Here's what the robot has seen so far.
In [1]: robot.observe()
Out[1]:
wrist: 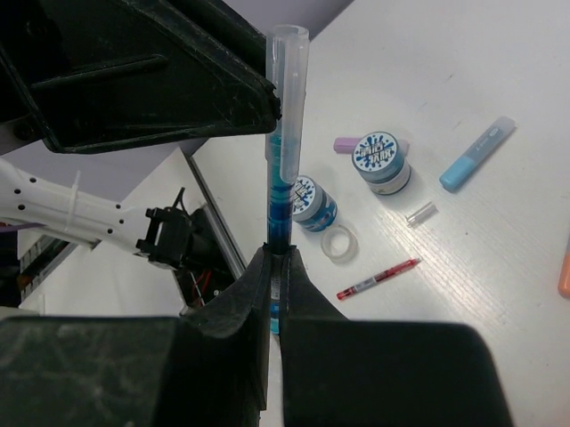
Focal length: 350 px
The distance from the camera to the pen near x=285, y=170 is 117 millimeters.
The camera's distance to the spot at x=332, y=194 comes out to 551 millimeters.
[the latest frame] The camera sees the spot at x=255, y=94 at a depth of 95 millimeters.
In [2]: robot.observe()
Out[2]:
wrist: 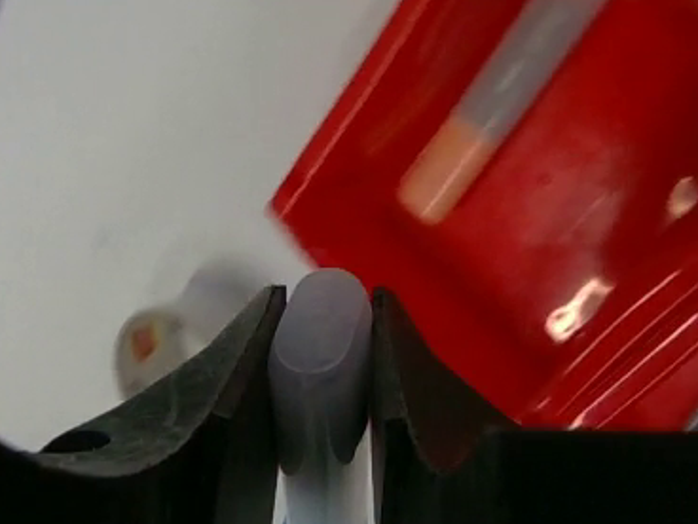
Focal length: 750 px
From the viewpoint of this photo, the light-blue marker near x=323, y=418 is 113 millimeters away.
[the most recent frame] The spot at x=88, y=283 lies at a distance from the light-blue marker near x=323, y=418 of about 388 millimeters.
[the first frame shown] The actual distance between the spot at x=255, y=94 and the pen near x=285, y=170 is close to 29 millimeters.
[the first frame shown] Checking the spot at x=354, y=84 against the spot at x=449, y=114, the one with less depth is the spot at x=449, y=114.
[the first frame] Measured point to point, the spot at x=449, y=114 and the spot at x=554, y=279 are 257 millimeters apart.
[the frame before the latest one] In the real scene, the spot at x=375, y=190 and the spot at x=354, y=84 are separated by 225 millimeters, point to point.
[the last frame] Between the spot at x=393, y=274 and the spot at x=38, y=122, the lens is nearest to the spot at x=393, y=274.
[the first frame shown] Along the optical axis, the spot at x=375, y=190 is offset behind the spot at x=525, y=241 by 100 millimeters.
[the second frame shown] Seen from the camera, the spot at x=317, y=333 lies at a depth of 114 millimeters.
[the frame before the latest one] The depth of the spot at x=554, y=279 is 372 millimeters.
